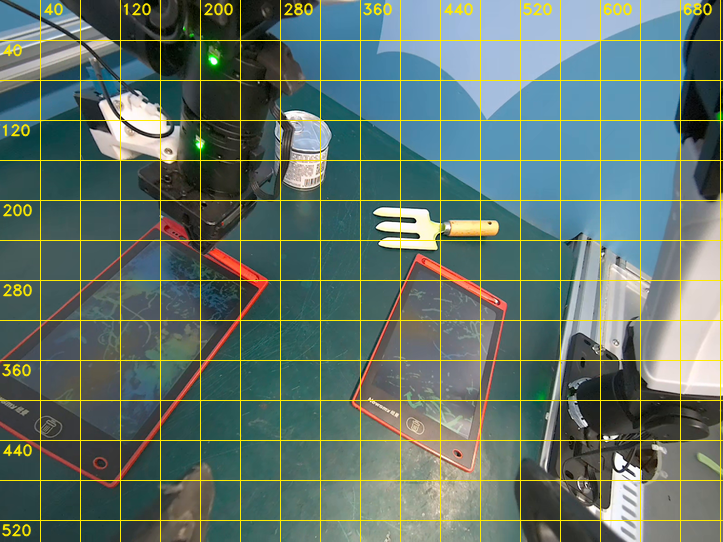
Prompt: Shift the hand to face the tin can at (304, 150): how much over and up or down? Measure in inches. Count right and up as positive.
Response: [-2.9, 2.7]

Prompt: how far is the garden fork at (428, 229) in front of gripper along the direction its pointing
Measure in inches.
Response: 14.8

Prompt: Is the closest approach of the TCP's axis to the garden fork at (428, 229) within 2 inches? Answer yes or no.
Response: No

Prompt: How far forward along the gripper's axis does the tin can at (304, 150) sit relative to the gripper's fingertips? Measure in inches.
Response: 13.9

